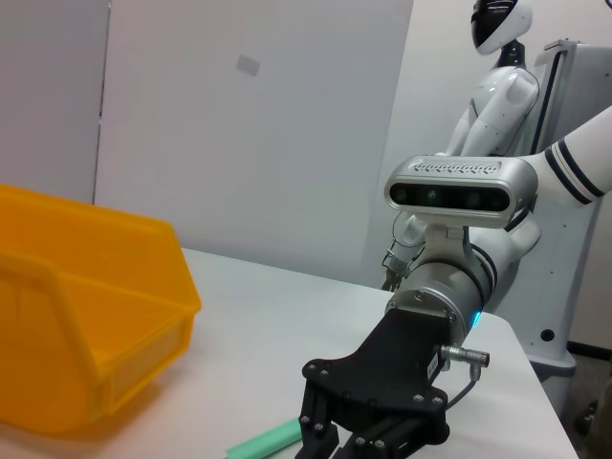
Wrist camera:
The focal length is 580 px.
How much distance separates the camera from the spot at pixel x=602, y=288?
I'd estimate 312.4 cm.

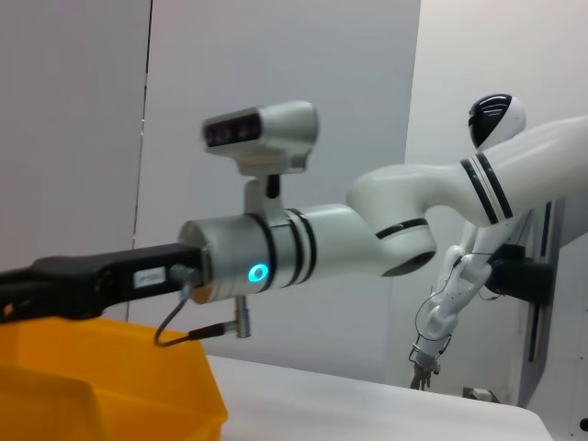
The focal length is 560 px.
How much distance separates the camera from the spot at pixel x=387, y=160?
I'd estimate 81.6 cm.

